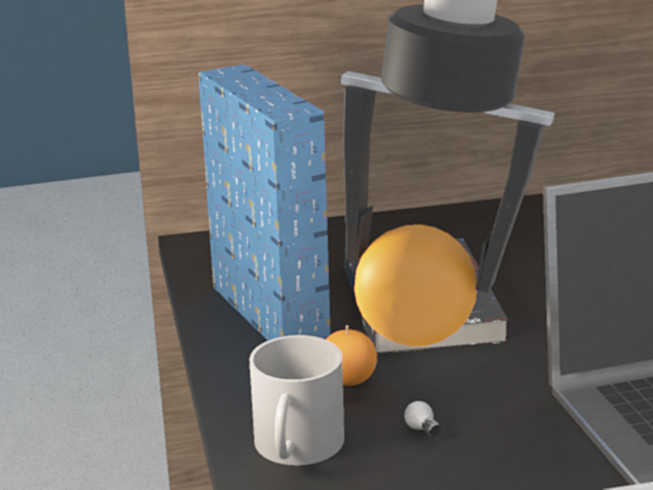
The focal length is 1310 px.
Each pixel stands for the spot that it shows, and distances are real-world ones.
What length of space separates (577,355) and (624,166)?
676 mm

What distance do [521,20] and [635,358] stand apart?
63.1cm

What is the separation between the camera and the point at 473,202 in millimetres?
1822

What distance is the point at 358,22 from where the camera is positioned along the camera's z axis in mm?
1782

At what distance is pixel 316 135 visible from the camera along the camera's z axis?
136.2 centimetres

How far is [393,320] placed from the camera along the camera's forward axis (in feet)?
2.729

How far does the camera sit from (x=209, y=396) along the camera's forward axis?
54.14 inches

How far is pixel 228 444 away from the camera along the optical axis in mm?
1291

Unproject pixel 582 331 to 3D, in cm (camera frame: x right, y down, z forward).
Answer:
(26.3, 8.8, 134.7)

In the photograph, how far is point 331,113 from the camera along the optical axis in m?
1.828

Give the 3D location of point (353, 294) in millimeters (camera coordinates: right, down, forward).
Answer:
(32, 59, 1579)

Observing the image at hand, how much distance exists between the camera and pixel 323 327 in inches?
57.39

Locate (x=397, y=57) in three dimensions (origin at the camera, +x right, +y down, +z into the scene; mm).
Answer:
(42, -111, 779)

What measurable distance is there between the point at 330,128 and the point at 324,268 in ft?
1.474

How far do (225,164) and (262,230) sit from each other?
0.103m

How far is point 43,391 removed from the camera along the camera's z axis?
2784 mm
